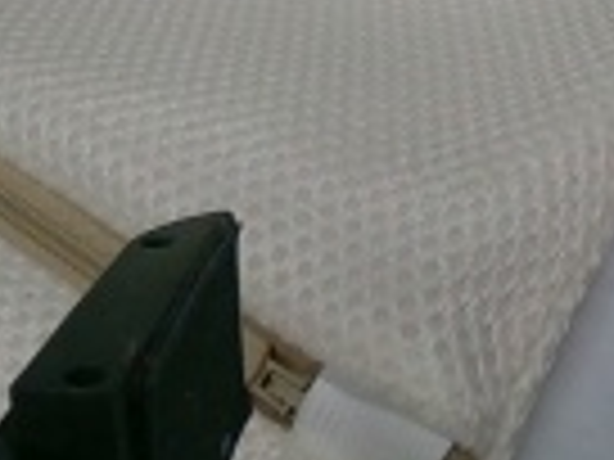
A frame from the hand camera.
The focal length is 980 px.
Question: distance the point at (286, 326) and the point at (178, 151)
Give it in cm. Return JSON.
Answer: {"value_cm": 4.1}

Question: Distance, the point at (20, 56) to the point at (246, 286) (cm)? Return JSON.
Answer: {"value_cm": 7.3}

Question: I need to know which is nearer the camera, the point at (15, 56) or the point at (331, 435). Return JSON.
Answer: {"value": "point at (331, 435)"}

Question: Give the depth of the point at (20, 56) relative to the camera. Give it in cm. Return JSON.
Answer: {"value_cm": 18.9}

Question: How far from the camera would you say the point at (286, 326) is (cm)? Return JSON.
Answer: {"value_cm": 14.1}

Question: Give the 3D distance separating the point at (331, 435) and the point at (273, 69). Give it in cm. Return JSON.
Answer: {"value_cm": 7.9}

